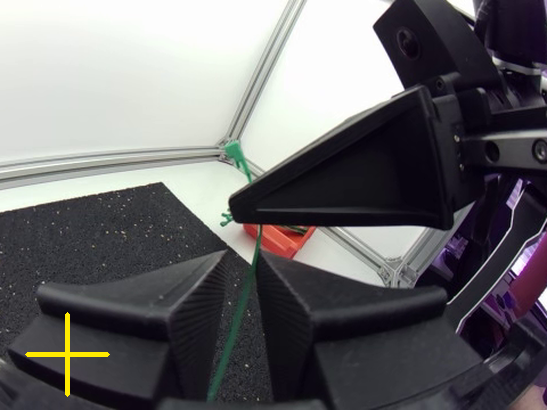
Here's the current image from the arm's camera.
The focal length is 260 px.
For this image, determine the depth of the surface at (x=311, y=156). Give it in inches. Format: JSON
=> {"value_in": 3.5}
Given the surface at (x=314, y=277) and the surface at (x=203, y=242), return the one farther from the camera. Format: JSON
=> {"value": "surface at (x=203, y=242)"}
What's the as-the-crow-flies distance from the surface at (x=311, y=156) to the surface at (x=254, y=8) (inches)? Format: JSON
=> {"value_in": 29.2}
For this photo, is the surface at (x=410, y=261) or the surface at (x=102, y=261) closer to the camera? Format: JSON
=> {"value": "surface at (x=102, y=261)"}
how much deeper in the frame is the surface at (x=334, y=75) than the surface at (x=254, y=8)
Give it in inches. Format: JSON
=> {"value_in": 4.4}
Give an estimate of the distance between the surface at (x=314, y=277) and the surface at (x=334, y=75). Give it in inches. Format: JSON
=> {"value_in": 30.5}
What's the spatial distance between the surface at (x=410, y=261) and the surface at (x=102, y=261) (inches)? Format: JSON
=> {"value_in": 29.7}
